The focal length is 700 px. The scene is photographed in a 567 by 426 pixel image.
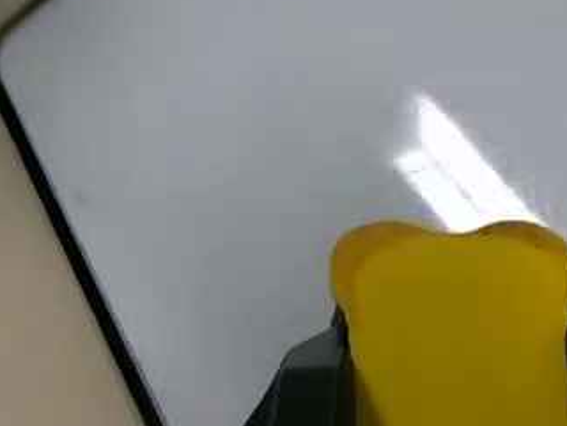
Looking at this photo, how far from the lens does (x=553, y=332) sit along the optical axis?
0.281ft

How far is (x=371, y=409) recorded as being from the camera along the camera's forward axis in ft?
0.27

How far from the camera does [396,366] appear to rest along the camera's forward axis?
3.32 inches

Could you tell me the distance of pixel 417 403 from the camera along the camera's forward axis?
0.08m

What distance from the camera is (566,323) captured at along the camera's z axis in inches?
3.44

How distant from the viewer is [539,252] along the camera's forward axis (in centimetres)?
9.2

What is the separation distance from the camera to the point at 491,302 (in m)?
0.09
